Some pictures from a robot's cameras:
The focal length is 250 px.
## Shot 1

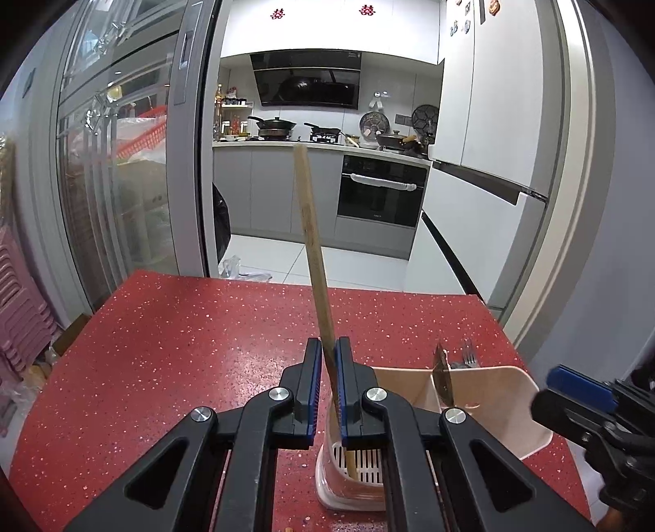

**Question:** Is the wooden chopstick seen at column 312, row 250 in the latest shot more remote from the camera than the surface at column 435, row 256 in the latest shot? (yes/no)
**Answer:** No.

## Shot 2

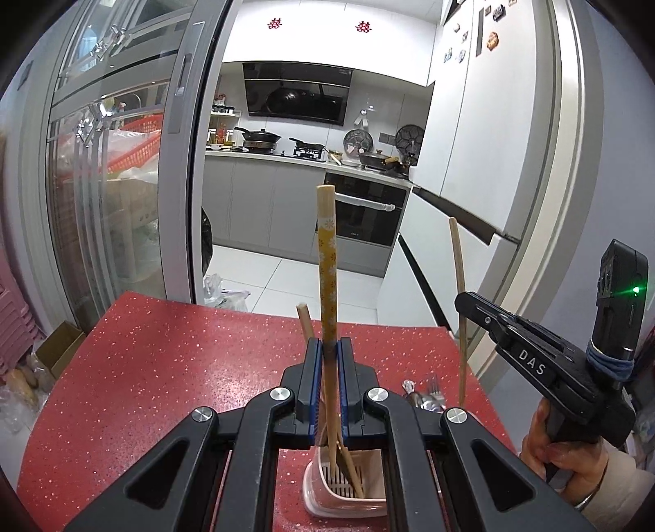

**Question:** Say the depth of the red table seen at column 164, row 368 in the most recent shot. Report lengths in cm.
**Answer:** About 30.8 centimetres.

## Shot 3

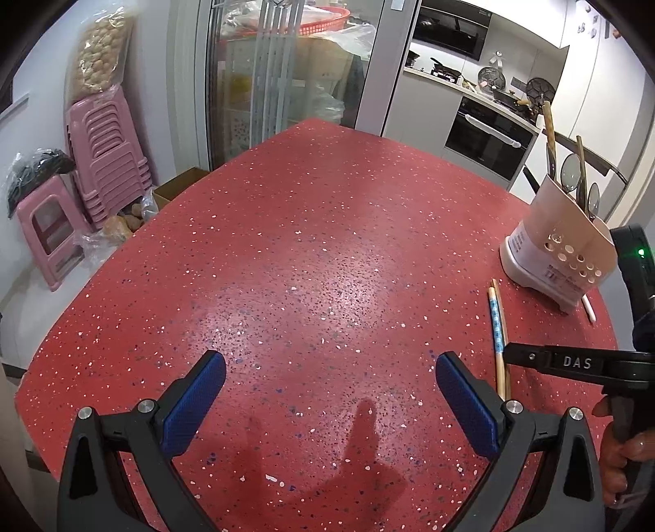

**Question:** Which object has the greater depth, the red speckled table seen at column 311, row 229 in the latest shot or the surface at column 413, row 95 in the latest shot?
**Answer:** The surface at column 413, row 95 in the latest shot.

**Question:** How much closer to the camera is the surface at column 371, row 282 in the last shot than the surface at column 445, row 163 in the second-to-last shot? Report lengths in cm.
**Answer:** 56.8 centimetres.

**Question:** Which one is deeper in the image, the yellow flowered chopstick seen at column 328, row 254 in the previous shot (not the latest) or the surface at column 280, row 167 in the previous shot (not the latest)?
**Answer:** The surface at column 280, row 167 in the previous shot (not the latest).

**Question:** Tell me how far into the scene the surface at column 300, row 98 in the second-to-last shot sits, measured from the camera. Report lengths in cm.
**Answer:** About 172.4 centimetres.

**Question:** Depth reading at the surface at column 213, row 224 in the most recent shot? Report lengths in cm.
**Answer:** About 23.5 centimetres.

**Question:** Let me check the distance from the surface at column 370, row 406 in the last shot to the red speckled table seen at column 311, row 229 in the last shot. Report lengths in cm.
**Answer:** About 17.3 centimetres.

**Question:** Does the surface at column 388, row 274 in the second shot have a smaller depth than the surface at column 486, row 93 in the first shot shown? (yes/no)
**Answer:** No.

